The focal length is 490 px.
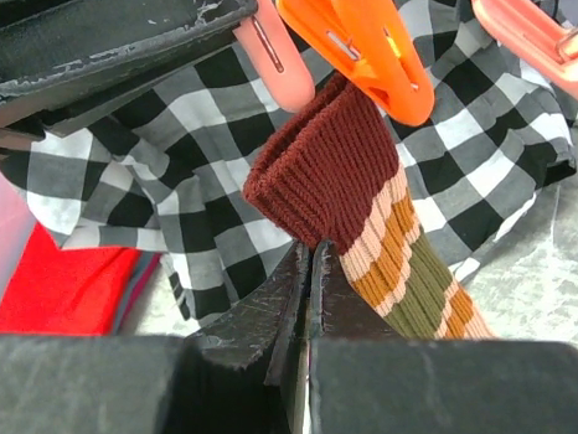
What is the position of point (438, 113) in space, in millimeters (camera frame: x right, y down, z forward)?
(158, -110, 501)

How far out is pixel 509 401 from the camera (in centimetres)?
3.1

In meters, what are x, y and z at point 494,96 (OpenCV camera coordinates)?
(0.210, -0.124, 0.477)

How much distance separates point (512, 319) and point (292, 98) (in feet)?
1.032

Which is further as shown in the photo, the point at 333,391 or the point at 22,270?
the point at 22,270

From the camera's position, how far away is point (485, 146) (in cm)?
46.0

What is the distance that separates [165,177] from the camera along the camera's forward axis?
1.411 ft

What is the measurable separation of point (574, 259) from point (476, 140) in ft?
0.494

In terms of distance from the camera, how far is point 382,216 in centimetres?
17.5

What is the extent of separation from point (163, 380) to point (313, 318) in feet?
0.192

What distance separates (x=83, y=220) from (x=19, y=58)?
0.332 meters

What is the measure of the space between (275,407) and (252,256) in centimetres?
47.8

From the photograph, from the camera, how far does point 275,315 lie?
0.296 ft

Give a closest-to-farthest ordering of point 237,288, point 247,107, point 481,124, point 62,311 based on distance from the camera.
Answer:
point 247,107 → point 481,124 → point 237,288 → point 62,311

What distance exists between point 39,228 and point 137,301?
191mm

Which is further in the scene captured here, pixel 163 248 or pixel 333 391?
pixel 163 248

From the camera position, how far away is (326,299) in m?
0.098

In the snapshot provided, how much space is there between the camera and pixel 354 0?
110mm

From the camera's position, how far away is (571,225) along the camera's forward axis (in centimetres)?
39.2

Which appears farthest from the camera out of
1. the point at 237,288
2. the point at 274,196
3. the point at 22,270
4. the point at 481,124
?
the point at 22,270

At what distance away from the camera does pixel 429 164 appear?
481 millimetres

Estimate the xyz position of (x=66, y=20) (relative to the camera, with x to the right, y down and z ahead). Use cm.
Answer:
(-6.0, -5.3, 13.4)

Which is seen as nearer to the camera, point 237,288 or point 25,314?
point 237,288
